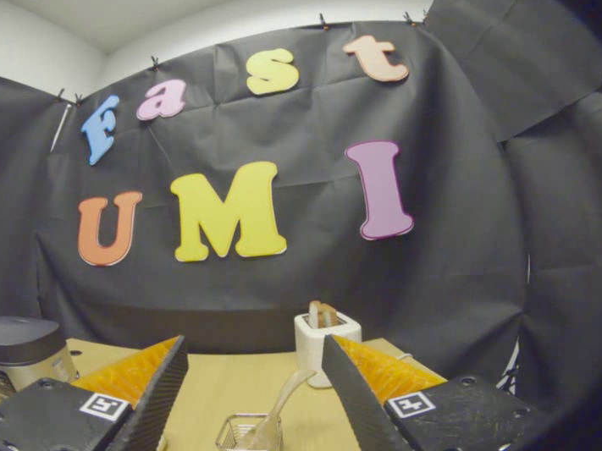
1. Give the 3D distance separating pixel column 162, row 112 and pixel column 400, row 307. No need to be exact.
around 116 centimetres
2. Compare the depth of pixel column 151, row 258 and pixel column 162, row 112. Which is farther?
pixel column 162, row 112
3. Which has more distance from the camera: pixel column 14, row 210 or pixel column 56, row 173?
pixel column 56, row 173
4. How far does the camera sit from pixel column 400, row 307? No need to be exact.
around 73 centimetres
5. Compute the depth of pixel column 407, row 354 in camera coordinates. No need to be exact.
around 66 centimetres
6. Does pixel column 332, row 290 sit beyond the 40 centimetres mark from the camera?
yes
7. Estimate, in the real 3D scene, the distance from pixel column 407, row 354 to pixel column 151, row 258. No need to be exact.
around 86 centimetres
